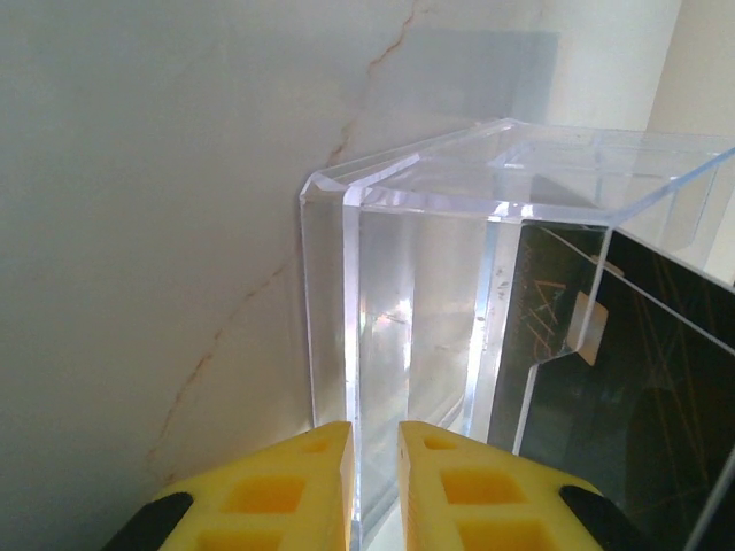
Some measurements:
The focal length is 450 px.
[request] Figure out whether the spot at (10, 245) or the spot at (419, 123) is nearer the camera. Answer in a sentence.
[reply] The spot at (10, 245) is closer to the camera.
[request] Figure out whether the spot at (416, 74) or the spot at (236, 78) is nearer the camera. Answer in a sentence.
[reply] The spot at (236, 78) is closer to the camera.
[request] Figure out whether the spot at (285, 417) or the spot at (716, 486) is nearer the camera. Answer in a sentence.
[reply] The spot at (716, 486) is closer to the camera.
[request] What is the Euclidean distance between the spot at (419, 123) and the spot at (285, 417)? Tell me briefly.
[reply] 7.0 cm or so.
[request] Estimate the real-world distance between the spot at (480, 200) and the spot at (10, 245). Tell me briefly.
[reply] approx 6.5 cm
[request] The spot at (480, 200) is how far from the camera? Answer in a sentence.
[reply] I'd estimate 7.8 cm.
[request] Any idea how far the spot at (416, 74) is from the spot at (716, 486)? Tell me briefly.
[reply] Estimated: 8.9 cm.
